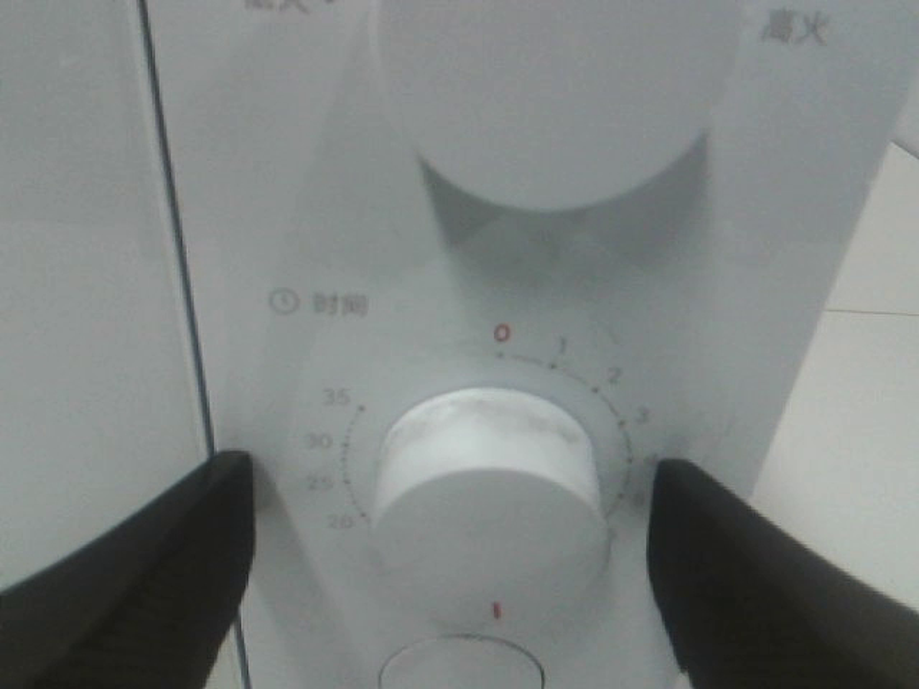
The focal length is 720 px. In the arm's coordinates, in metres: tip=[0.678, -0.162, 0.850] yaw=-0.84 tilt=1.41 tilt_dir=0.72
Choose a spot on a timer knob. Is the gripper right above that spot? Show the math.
Timer knob: at (488, 495)
Where the gripper would land: (461, 505)
Error right in the picture ≈ 0.003 m
Error up in the picture ≈ -0.012 m
Picture right, in the arm's axes = (cos(yaw), sin(yaw)) = (cos(-0.84), sin(-0.84)) = (0.667, -0.745)
Picture up, in the arm's axes = (-sin(yaw), cos(yaw)) = (0.745, 0.667)
Move = error right * picture right + error up * picture up = 0.003 * (0.667, -0.745) + (-0.012) * (0.745, 0.667) = (-0.007, -0.010) m
New position = tip + move = (0.678, -0.162) + (-0.007, -0.010) = (0.671, -0.172) m
Length of the move = sqrt((-0.007)^2 + (-0.010)^2) = 0.012 m
Lined up (within 0.02 m)? 0.012 < 0.02, so yes
